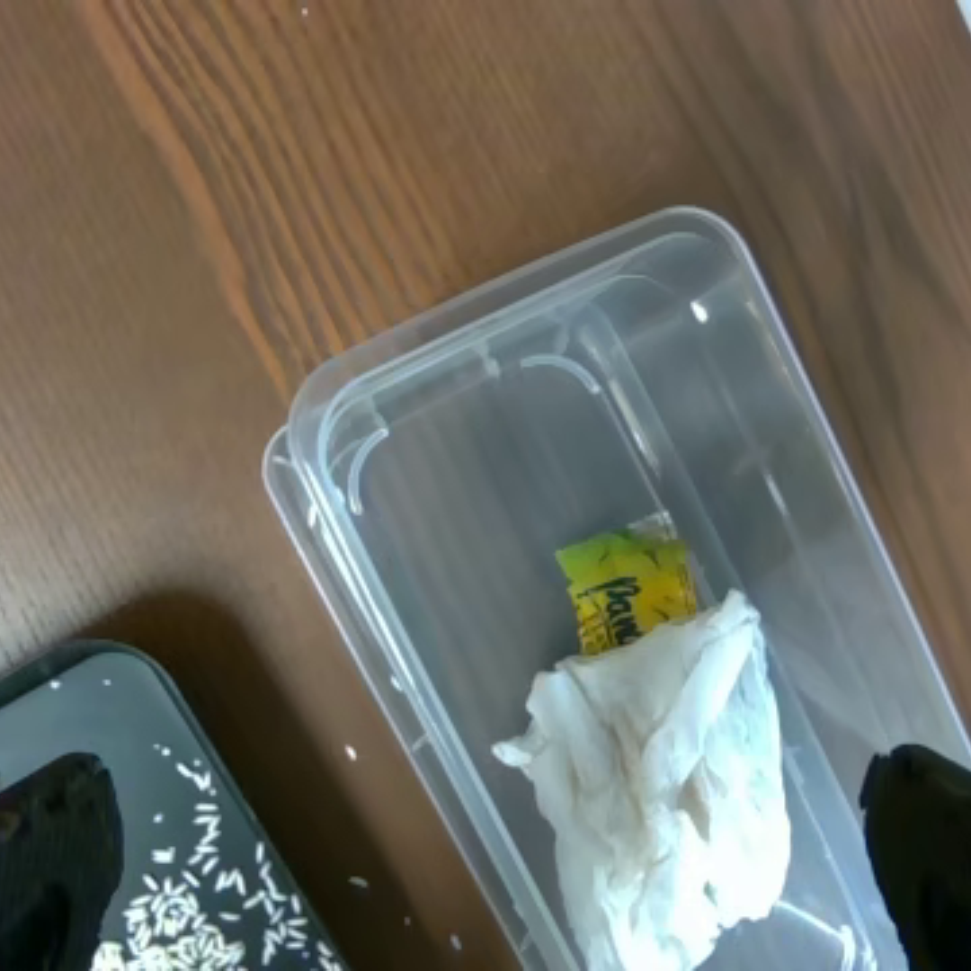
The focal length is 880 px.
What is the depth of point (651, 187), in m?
0.35
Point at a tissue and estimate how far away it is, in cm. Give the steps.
Pixel: (645, 753)
Opposite edges: (557, 843), (777, 754)
Size in the image = √((777 - 557)² + (843 - 754)²) = 237 px
Physical size ≈ 8.7 cm
Distance = focal length · physical size / size in the image = 880 · 8.7 / 237 = 32.3 cm
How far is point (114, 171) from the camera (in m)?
0.29
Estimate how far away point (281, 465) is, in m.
0.30
